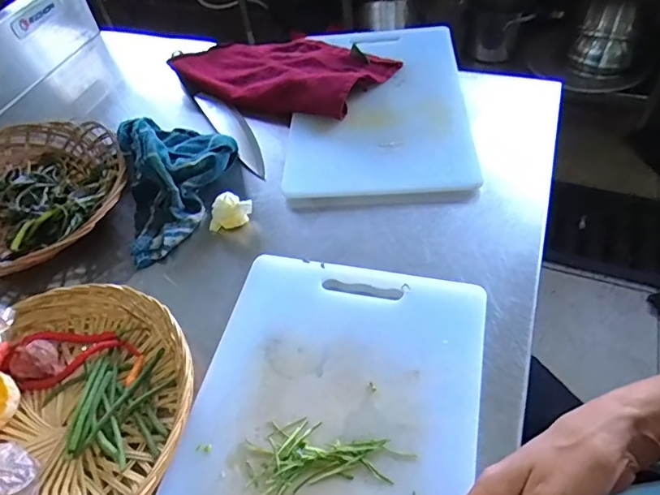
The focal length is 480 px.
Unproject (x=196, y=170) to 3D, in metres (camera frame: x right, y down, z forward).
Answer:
(-0.149, -0.086, 0.542)

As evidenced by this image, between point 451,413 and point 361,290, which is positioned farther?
point 361,290

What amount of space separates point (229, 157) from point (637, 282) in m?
1.469

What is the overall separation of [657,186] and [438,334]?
1807 mm

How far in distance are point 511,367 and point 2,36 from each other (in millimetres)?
793

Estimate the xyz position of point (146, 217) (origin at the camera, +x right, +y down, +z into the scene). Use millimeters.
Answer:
(-207, -34, 546)

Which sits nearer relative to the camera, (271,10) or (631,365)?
(631,365)

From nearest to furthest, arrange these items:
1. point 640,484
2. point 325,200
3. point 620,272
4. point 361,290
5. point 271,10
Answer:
point 640,484 < point 361,290 < point 325,200 < point 620,272 < point 271,10

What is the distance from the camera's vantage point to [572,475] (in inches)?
10.69

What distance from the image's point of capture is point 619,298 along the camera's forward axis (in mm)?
1496

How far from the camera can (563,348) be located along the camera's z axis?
4.590 feet

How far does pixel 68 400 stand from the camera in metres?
0.417

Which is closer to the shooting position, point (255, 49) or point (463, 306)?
point (463, 306)

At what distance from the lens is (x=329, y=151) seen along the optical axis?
584 mm

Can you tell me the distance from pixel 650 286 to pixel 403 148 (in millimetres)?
1331

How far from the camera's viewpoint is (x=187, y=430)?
38.6 cm

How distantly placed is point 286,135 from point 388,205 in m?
0.169

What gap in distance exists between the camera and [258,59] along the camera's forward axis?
2.340 ft

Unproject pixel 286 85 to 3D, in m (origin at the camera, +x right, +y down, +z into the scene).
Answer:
(-0.056, -0.211, 0.628)

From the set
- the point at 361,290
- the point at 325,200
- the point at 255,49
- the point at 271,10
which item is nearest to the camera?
the point at 361,290

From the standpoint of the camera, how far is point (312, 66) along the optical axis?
2.233ft

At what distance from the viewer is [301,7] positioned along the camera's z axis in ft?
5.625

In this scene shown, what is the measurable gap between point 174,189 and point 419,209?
0.271 meters
